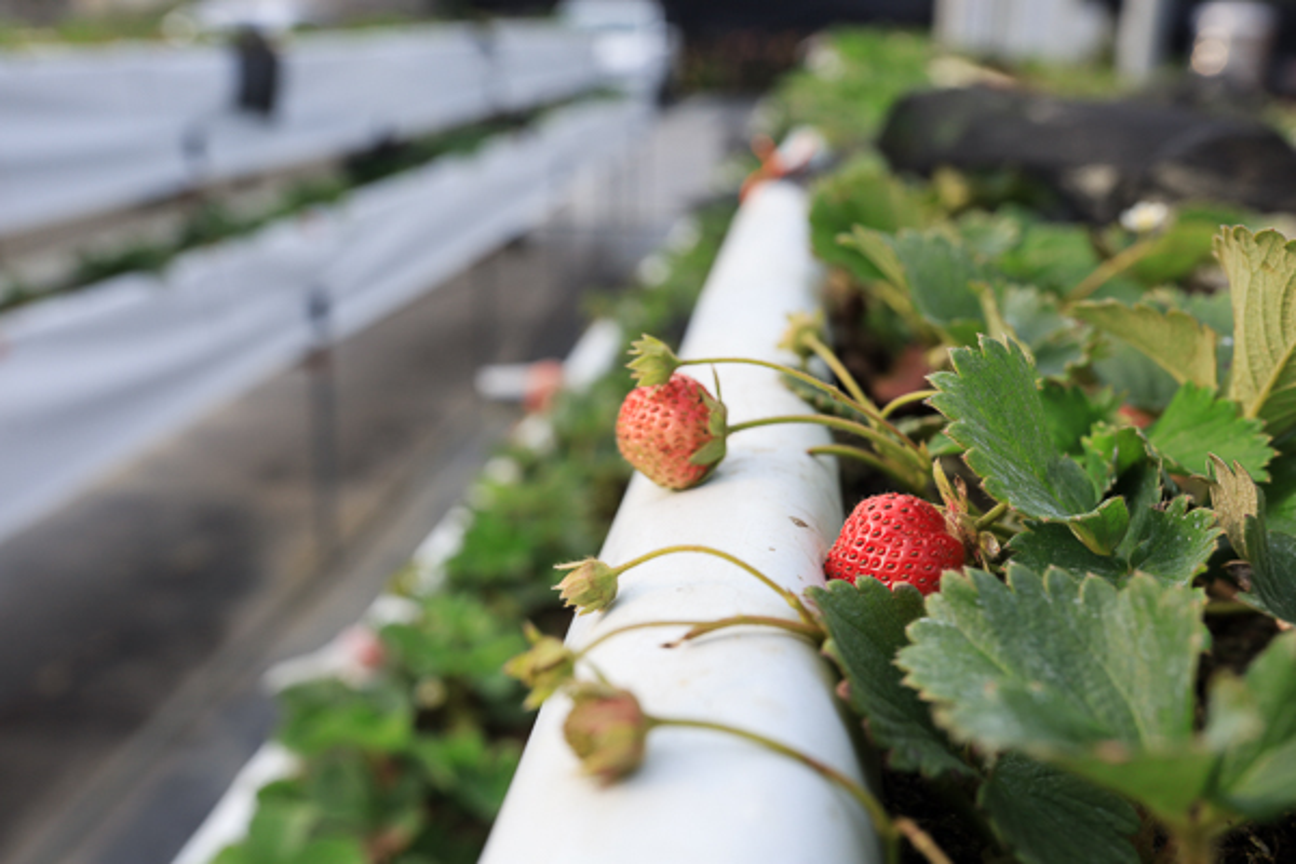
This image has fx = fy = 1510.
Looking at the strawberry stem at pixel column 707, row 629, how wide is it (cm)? 0.2 centimetres wide.
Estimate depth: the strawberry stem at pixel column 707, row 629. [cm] That's 28.9 centimetres.
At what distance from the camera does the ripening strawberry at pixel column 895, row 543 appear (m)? Approximately 0.322 metres.
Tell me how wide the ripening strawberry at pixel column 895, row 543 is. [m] About 0.028 metres, judging by the image.
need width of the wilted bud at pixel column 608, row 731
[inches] Approximately 0.6 inches.
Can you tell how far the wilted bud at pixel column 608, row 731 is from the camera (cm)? Around 25.6 centimetres.
